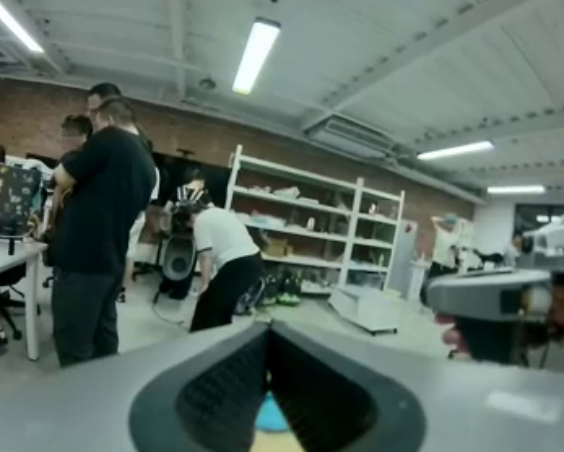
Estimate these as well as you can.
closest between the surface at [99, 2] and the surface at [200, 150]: The surface at [99, 2].
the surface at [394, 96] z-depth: 2.72 m.
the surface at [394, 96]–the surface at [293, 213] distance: 2.25 m.
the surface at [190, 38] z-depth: 2.08 m.
